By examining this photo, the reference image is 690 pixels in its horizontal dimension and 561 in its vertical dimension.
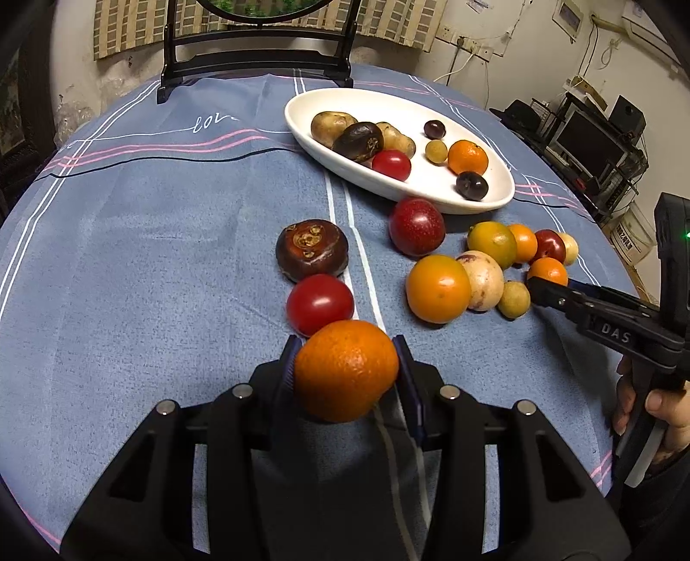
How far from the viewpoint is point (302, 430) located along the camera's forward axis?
103mm

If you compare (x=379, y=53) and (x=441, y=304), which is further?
(x=379, y=53)

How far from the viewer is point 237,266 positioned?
0.477 ft

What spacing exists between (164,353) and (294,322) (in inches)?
2.81

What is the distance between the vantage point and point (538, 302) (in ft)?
0.53

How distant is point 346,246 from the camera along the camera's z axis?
15.1 cm

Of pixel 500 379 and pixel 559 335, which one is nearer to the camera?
pixel 500 379

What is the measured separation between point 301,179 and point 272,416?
0.578ft

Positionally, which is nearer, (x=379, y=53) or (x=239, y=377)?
(x=239, y=377)

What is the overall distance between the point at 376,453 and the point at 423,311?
7.7cm

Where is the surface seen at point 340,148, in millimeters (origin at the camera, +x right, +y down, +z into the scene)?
(-3, -97, 190)

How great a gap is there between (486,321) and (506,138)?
47.3 centimetres

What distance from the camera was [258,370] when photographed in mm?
88

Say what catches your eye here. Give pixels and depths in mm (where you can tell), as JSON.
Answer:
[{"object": "mandarin", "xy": [345, 371], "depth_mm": 86}, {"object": "cherry tomato", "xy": [320, 304], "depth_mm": 118}, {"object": "blue striped cloth", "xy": [172, 215], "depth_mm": 157}, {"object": "dark brown water chestnut", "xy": [312, 250]}, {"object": "dark wooden stand", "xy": [258, 60], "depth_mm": 359}]

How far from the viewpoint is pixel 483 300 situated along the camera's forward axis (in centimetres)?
15.0

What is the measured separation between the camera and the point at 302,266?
138 mm

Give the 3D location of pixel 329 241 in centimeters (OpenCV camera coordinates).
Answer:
(-0.9, -1.8, 14.6)

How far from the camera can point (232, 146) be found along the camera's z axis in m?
0.21
